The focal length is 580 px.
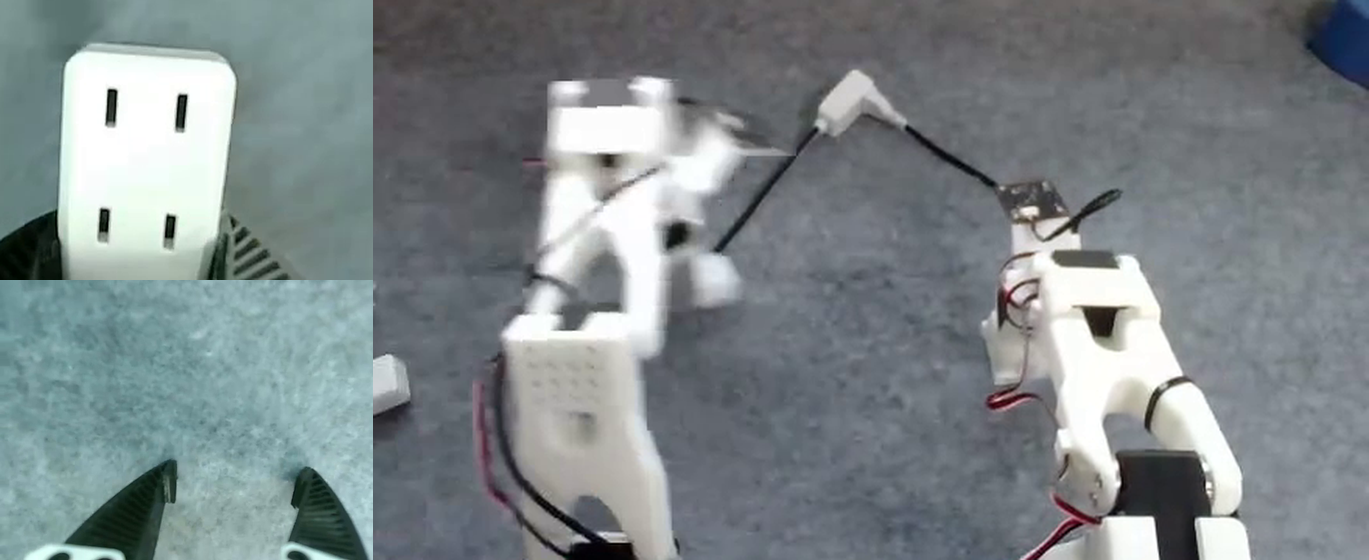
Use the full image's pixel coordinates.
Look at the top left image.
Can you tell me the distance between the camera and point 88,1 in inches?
4.26

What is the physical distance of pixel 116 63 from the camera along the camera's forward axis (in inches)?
4.03

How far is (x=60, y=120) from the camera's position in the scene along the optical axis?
119 millimetres

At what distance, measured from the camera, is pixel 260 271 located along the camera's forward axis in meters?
0.109

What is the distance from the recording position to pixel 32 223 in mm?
119

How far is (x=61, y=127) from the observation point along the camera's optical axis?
11.8 cm

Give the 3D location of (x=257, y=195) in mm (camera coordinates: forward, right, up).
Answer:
(143, 17, -13)

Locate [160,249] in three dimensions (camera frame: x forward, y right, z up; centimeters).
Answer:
(11.7, -0.5, -2.2)

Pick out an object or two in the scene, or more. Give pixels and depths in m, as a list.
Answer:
- outlet block (146,159): 0.109 m

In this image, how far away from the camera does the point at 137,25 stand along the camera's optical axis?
0.113 meters

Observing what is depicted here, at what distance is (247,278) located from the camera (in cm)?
10.7

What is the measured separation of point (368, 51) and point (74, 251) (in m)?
0.076

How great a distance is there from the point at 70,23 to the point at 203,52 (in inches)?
1.04

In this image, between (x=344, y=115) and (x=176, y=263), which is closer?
(x=176, y=263)

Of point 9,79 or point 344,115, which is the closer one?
point 9,79

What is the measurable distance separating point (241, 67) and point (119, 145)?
0.109 ft

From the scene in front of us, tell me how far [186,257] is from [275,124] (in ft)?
0.122
